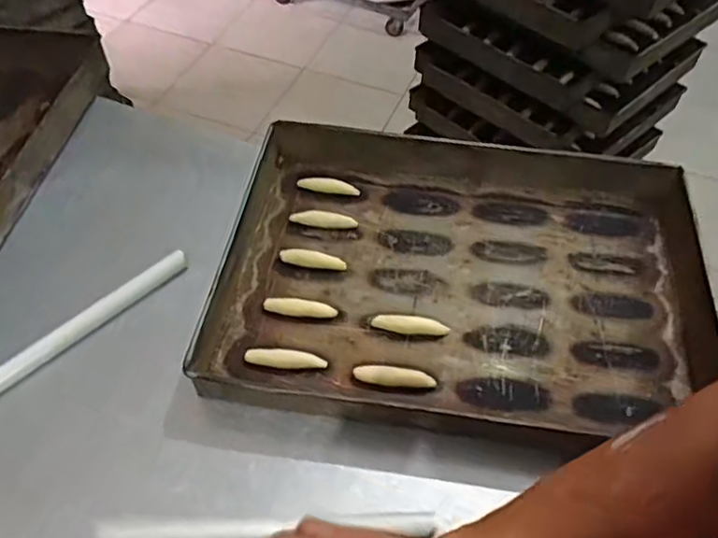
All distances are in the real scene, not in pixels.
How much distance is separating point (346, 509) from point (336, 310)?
0.676ft

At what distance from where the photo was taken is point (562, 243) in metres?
0.740

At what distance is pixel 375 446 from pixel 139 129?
53.2 centimetres

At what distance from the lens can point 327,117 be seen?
2.201 metres

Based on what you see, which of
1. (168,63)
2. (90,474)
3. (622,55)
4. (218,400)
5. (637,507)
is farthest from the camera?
(168,63)

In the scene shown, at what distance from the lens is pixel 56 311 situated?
71.6cm

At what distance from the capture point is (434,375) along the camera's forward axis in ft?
2.075

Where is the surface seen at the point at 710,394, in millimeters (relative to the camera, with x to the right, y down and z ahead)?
(220, 79, 391)

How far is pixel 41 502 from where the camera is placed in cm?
54.2

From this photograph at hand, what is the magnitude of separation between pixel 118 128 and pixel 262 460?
1.660ft

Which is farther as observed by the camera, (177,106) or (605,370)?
(177,106)

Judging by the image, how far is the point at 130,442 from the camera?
1.863 feet

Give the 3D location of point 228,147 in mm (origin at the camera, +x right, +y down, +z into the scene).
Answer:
(-169, -158, 805)

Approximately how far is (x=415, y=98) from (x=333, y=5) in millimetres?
1173

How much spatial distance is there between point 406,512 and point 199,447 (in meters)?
0.198

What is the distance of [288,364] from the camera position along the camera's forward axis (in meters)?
0.634

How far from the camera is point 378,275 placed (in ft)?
2.316

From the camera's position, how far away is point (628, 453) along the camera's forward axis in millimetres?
407

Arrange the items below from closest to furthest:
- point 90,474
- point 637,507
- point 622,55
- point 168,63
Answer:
point 637,507
point 90,474
point 622,55
point 168,63

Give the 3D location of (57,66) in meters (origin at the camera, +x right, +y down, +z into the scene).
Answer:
(-0.434, -0.292, 0.897)

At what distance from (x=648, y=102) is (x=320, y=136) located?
83.4cm

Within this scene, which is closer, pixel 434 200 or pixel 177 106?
pixel 434 200

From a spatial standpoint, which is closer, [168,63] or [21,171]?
[21,171]
